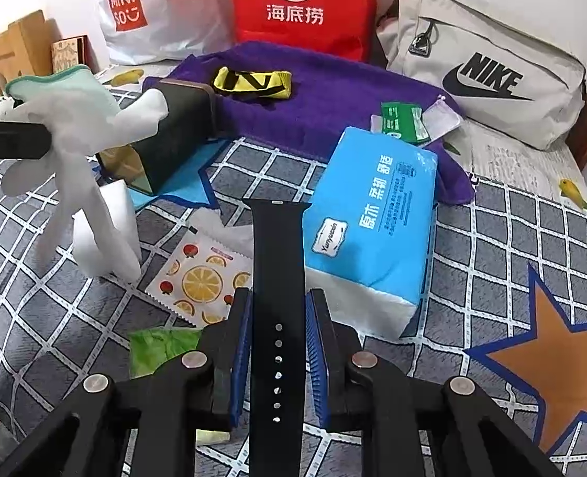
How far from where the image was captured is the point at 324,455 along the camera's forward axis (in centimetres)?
16.1

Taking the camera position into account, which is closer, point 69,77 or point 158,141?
point 69,77

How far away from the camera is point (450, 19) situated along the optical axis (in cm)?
34.3

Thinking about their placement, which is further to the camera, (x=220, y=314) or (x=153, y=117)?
(x=220, y=314)

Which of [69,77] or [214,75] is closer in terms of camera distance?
[69,77]

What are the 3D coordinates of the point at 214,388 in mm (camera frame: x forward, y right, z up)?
(73, -19, -38)

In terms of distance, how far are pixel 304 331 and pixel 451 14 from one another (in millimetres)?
474

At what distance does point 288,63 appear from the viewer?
45.0 centimetres

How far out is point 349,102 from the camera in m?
0.401

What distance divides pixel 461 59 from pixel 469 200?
22.9 cm

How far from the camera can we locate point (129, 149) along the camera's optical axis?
0.246 meters

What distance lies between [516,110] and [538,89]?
0.053m

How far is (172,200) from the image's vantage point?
0.933 ft

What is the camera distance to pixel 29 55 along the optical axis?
0.598 metres

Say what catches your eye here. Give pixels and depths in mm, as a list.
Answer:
- blue tissue pack [372, 226]: 198 mm
- grey pouch [482, 69]: 352 mm
- green packet [157, 347]: 179 mm
- fruit-print sachet [205, 279]: 223 mm
- black watch strap [276, 268]: 128 mm
- glove [79, 122]: 135 mm

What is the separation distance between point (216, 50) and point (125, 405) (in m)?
0.575

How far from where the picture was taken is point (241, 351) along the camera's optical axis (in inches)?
3.39

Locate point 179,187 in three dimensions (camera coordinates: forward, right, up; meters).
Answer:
(0.295, -0.110, 0.048)
